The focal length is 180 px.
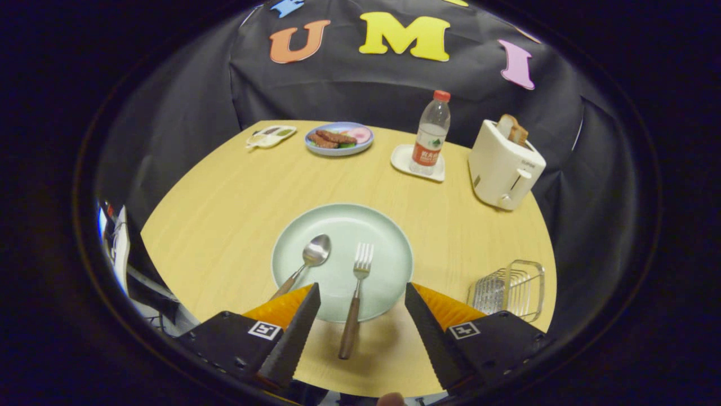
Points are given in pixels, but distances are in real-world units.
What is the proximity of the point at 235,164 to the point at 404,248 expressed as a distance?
552mm

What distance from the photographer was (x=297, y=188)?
37.1 centimetres

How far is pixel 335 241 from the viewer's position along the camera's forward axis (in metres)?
0.278

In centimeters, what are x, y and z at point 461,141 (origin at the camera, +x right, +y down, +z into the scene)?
(39.2, -30.3, 62.3)

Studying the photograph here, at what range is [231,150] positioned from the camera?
518mm

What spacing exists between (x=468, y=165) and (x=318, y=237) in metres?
0.459

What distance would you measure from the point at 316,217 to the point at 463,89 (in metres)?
0.689

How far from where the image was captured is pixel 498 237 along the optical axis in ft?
0.940

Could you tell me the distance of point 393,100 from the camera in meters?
0.577

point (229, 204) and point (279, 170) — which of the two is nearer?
point (229, 204)

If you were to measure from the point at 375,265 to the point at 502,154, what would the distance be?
1.068ft

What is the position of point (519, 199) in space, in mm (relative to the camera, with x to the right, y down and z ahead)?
(350, -17, 302)

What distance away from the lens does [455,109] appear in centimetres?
52.4

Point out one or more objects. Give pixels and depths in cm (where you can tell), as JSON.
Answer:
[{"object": "spoon", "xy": [310, 261], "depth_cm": 24.2}, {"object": "white toaster", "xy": [504, 167], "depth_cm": 26.9}, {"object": "fork", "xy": [356, 299], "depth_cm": 20.5}, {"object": "small sauce dish", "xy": [270, 136], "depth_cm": 51.2}, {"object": "wire cutlery holder", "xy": [509, 290]}, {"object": "pale green plate", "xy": [389, 236], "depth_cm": 27.7}]

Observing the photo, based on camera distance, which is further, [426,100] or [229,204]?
[426,100]

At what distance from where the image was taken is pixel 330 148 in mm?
437

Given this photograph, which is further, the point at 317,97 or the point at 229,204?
the point at 317,97

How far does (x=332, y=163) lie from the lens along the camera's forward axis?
1.432 feet
